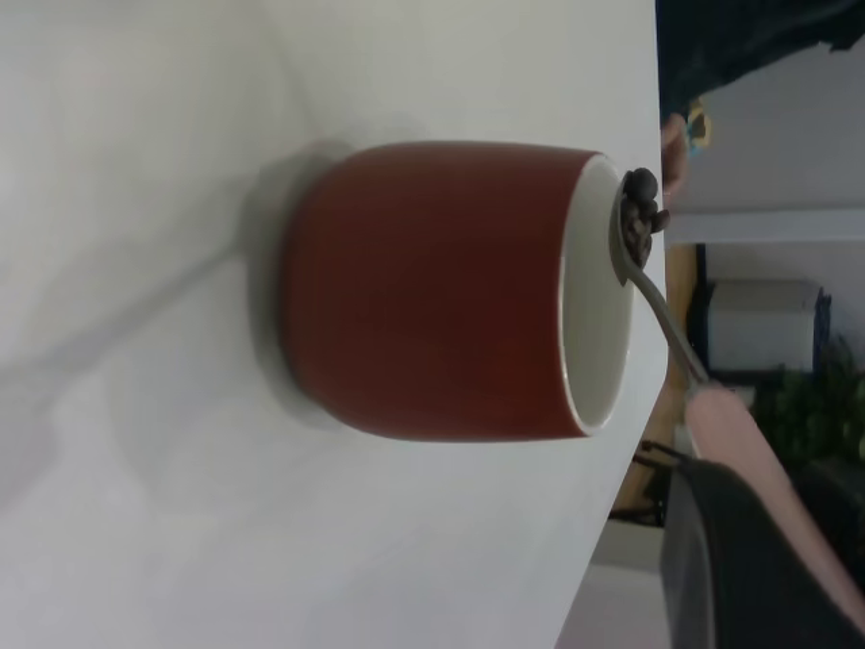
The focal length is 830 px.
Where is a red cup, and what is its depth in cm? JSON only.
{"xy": [433, 290], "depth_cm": 21.4}
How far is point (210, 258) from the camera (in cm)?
22.0
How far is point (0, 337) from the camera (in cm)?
16.8
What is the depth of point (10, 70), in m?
0.17
